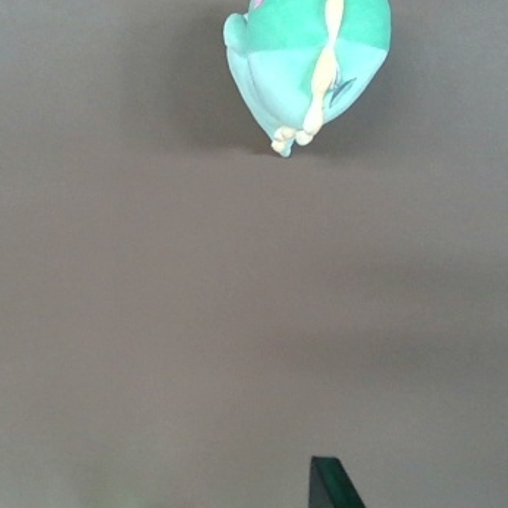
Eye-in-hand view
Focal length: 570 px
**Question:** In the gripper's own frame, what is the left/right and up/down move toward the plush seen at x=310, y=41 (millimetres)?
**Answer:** It's 97 millimetres to the right and 182 millimetres up.

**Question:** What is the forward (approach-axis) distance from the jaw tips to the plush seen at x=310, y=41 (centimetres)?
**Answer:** I'd say 23.7 centimetres.

